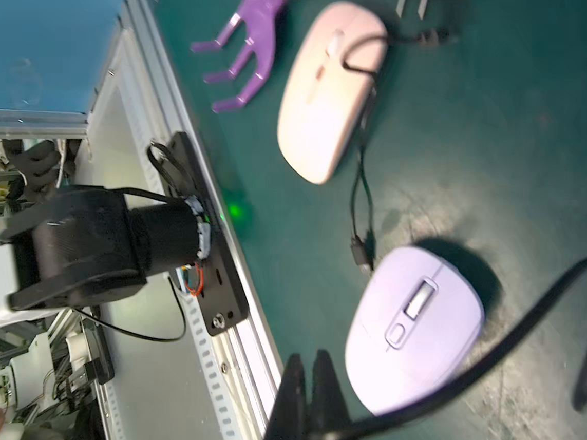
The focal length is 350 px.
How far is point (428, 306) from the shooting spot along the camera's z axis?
0.184m

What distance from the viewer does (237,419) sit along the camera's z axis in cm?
36.9

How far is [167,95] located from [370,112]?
0.911 ft

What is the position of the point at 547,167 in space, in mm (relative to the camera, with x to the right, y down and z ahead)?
(120, -24, 158)

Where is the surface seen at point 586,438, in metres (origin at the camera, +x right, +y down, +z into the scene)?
(0.135, 0.093, 0.166)

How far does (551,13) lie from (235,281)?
29.3 centimetres

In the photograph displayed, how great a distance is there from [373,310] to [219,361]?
0.231 m

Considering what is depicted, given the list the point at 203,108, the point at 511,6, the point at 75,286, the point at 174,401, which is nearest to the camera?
the point at 511,6

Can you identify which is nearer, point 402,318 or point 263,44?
point 402,318

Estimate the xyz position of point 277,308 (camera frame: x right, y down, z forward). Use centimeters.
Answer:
(-1.3, 6.9, 30.9)

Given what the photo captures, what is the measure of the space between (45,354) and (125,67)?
2.444 feet

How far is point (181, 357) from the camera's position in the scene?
17.54 inches

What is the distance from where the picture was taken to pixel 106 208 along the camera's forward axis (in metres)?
0.275

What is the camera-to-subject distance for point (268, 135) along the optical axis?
0.289 metres

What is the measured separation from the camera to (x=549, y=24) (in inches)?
5.83

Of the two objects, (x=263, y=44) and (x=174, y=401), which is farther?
(x=174, y=401)

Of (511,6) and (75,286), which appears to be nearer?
(511,6)

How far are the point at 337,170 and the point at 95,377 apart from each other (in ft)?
2.137

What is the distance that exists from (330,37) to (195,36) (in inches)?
7.97

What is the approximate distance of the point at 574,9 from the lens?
0.141m

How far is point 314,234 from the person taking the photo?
268 mm

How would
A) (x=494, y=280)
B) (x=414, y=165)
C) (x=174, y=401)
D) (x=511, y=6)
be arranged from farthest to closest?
(x=174, y=401) > (x=414, y=165) > (x=494, y=280) > (x=511, y=6)

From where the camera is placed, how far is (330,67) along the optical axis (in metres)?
0.210
